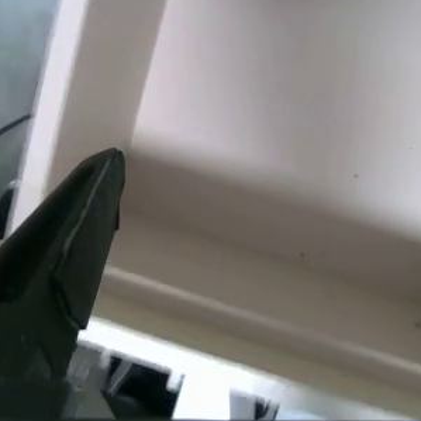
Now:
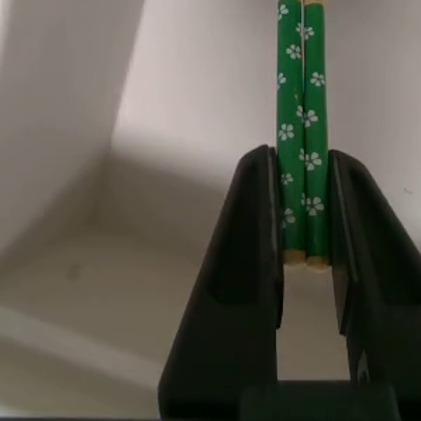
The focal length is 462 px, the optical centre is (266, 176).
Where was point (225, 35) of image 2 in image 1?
[217, 58]
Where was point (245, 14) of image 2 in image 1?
[232, 42]
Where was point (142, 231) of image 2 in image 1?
[154, 210]
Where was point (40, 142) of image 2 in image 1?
[86, 136]
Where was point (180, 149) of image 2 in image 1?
[184, 145]
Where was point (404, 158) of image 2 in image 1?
[354, 148]
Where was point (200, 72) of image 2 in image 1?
[199, 86]
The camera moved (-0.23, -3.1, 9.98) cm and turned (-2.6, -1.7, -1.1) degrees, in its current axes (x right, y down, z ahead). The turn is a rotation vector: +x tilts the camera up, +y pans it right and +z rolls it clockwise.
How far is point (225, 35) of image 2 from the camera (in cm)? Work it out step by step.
Same point in image 1: (217, 58)
Lens distortion: small
Without the rotation = (217, 58) rotated by (2.6, 1.7, 1.1) degrees = (233, 35)
Disparity in x = 233 - 225 = 8 px, too small to triangulate
Depth: about 31.4 cm
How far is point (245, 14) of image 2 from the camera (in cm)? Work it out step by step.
Same point in image 1: (232, 42)
Lens distortion: small
Without the rotation = (232, 42) rotated by (2.6, 1.7, 1.1) degrees = (248, 19)
Disparity in y = 19 - 14 = 5 px, too small to triangulate
Depth: about 31.0 cm
